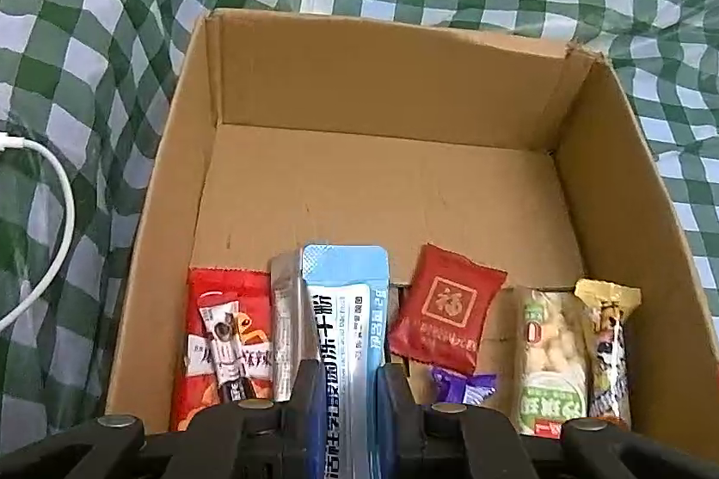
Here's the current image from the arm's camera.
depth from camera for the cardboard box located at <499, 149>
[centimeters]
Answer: 48.5 centimeters
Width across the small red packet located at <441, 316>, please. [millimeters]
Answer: 50 millimeters
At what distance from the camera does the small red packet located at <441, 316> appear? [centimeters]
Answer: 37.8 centimeters
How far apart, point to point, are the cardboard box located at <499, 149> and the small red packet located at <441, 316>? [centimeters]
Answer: 16.7 centimeters
